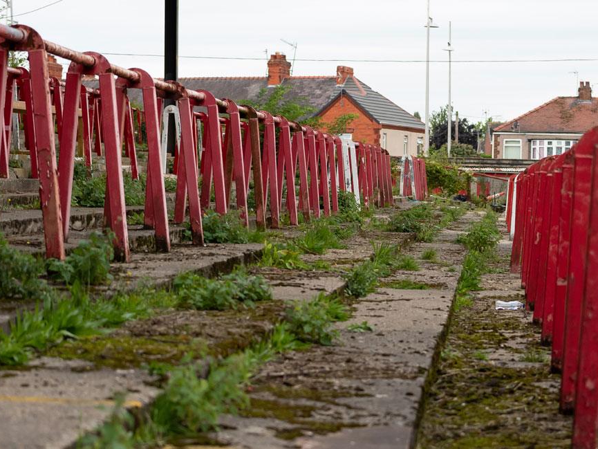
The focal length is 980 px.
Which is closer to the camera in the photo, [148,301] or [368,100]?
[148,301]

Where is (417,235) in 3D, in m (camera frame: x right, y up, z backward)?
(1.45, -0.14, -11.95)

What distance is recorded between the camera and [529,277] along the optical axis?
6395mm

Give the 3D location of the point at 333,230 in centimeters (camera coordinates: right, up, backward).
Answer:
(36, -6, -1018)

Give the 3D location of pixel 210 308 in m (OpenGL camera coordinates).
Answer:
(-0.40, -0.38, -4.43)

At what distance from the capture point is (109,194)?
5.54 m

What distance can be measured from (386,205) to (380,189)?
2.71ft

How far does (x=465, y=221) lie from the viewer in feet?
62.8

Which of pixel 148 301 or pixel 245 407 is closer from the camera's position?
pixel 245 407

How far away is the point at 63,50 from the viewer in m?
5.24

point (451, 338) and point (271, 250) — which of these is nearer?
point (451, 338)

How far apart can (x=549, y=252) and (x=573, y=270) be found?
4.51 feet

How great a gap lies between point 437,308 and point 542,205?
835 millimetres

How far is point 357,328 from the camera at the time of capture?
180 inches

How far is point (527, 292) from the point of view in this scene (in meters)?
6.55

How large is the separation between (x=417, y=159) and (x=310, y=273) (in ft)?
87.7

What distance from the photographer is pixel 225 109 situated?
30.4 feet

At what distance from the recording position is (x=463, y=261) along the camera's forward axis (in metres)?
9.14

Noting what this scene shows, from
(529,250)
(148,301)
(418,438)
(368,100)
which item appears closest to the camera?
(418,438)

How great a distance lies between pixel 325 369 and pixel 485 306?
11.9 ft

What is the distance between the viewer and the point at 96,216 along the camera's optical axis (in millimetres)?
7418

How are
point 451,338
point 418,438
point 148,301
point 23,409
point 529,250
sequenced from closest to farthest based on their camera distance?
point 23,409 → point 418,438 → point 148,301 → point 451,338 → point 529,250

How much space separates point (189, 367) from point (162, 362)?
27 cm
